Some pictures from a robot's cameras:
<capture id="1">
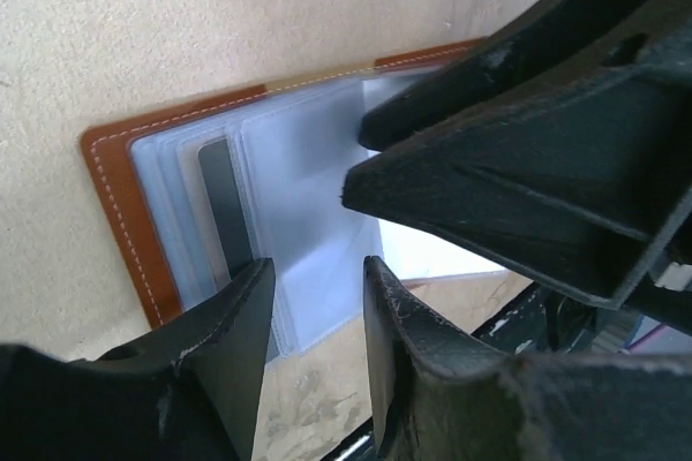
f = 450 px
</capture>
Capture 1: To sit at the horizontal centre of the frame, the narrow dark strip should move right.
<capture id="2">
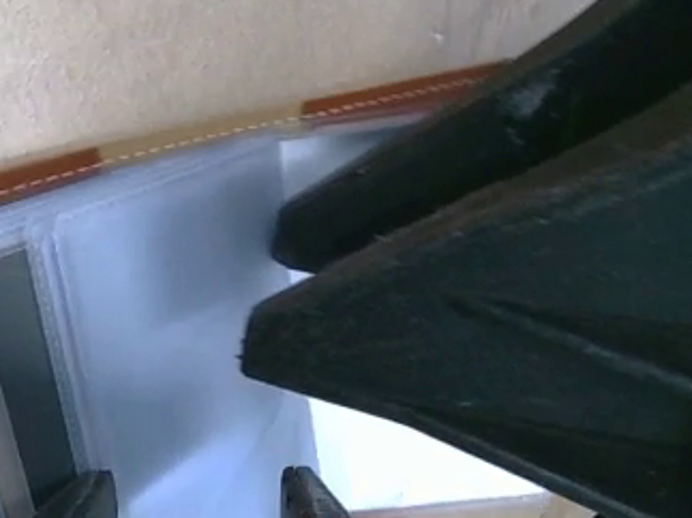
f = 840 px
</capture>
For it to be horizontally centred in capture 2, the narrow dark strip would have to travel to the right.
